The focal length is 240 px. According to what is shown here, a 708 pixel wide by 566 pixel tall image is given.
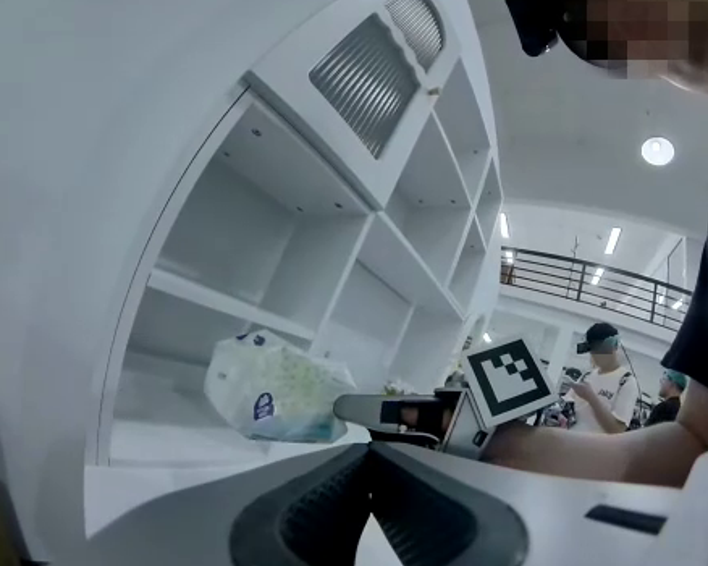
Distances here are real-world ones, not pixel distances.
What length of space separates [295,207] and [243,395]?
456 millimetres

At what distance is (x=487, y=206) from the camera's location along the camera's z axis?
1.056 meters

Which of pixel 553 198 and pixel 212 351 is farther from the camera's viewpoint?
pixel 553 198

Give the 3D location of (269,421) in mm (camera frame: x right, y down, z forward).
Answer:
(-71, 111, 174)

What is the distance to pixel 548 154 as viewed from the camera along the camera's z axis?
375.0 centimetres

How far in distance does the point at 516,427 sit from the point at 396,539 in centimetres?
13.6

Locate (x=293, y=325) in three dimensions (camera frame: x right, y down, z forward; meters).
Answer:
(-0.095, 0.066, 0.372)

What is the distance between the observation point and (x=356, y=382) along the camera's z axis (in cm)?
90.2

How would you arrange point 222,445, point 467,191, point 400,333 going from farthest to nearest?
point 400,333 → point 467,191 → point 222,445

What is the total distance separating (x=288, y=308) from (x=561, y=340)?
14.308ft

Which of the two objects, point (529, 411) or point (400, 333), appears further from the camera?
point (400, 333)

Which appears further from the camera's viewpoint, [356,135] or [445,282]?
[445,282]

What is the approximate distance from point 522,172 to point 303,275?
18.448 feet

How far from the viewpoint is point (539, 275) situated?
13.212 feet

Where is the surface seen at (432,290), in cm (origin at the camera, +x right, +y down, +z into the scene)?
(25.3, 2.1, 76.6)

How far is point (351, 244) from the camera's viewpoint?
438mm

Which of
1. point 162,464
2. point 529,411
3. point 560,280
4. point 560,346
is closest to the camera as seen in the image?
point 529,411

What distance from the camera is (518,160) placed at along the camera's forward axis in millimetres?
4205

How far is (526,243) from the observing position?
476.7 centimetres

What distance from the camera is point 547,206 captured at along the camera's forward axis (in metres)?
4.124

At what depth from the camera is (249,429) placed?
0.543 ft

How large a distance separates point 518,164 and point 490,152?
188.55 inches

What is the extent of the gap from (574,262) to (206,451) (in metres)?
5.343
